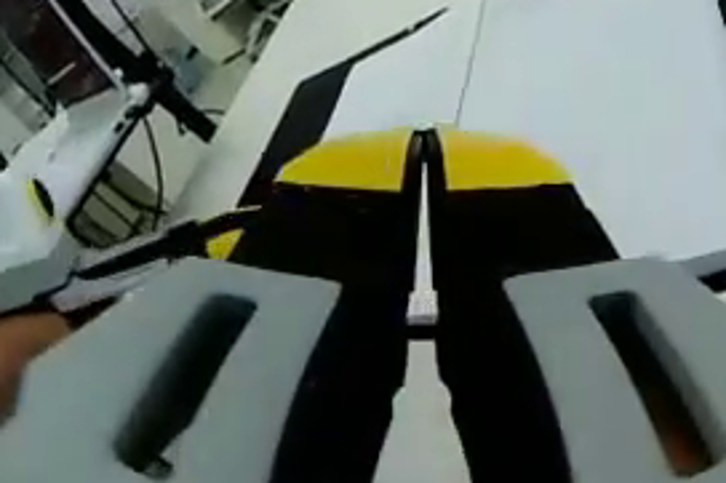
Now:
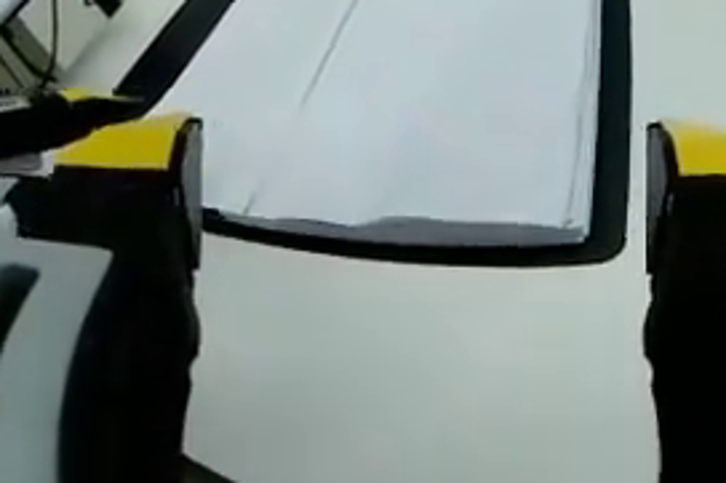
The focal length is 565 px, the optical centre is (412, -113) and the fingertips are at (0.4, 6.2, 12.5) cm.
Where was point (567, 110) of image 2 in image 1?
[722, 126]
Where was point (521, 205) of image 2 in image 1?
[704, 234]
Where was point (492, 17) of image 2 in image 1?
[616, 54]
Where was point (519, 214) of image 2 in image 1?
[704, 244]
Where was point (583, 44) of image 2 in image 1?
[716, 57]
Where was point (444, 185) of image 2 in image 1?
[633, 228]
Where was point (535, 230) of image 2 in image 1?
out of view
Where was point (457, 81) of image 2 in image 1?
[601, 127]
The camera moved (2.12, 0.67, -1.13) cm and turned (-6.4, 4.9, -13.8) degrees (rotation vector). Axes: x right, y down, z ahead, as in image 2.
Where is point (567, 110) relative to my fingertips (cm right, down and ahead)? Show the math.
In image 1: (722, 126)
Lens distortion: too large to triangulate
Depth: about 24.0 cm
Right of the camera: about 7.1 cm
Down from the camera: about 10.3 cm
From the fingertips = (right, down, depth) - fingertips = (7.1, 10.3, 24.0) - (0.4, 6.2, 12.5) = (6.7, 4.1, 11.5) cm
Between the fingers? no
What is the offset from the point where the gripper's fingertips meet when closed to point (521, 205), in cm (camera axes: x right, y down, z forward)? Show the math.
In image 1: (704, 234)
Lens distortion: too large to triangulate
Depth: about 20.4 cm
Right of the camera: about 4.5 cm
Down from the camera: about 13.1 cm
From the fingertips = (right, down, depth) - fingertips = (4.5, 13.1, 20.4) - (0.4, 6.2, 12.5) = (4.1, 6.9, 7.9) cm
Between the fingers? no
